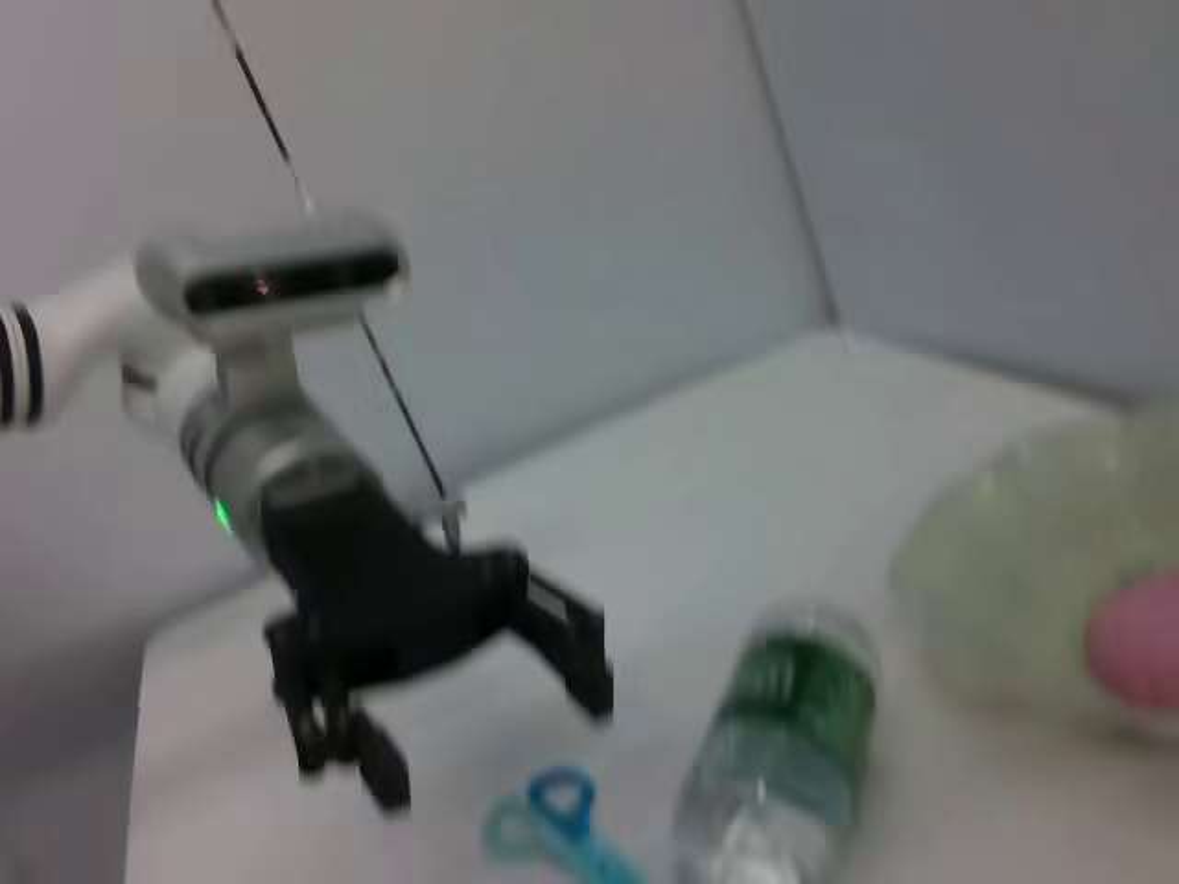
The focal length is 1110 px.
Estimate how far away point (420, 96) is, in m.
0.804
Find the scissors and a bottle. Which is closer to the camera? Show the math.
Scissors: pixel (529, 827), depth ≈ 48.4 cm
Bottle: pixel (767, 809), depth ≈ 38.3 cm
Depths: 38.3 < 48.4
Closer: bottle
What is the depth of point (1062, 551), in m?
0.515
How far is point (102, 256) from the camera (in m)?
0.774
